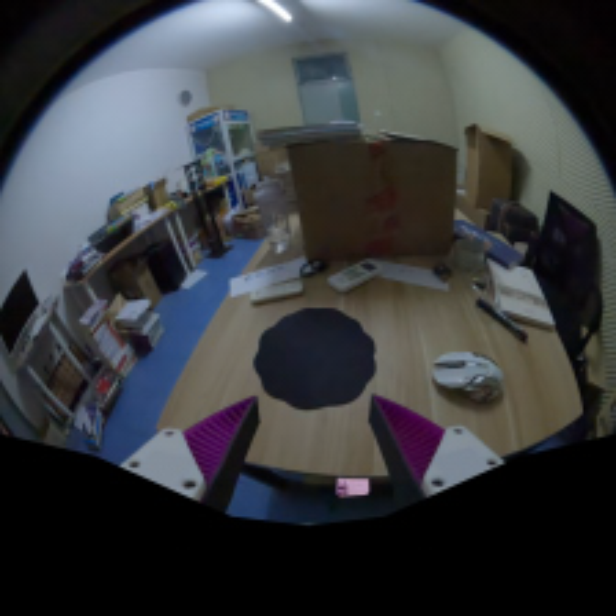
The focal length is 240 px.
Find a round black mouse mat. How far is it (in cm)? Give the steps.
Location: (317, 356)
Edge pixels: (254, 358), (372, 358)
Size in pixels = 372 - 254 = 118 px
Real size ~ 20.0 cm
Distance = focal length * real size / size in pixels = 240 * 20.0 / 118 = 40.7 cm
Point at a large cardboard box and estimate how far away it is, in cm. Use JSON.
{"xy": [369, 193], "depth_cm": 50.3}
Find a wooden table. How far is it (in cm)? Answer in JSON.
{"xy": [413, 331], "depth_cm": 40.2}
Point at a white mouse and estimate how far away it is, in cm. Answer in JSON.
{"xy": [466, 375], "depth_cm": 27.6}
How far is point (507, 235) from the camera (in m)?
1.28
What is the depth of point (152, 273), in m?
1.99
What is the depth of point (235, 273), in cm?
219.0
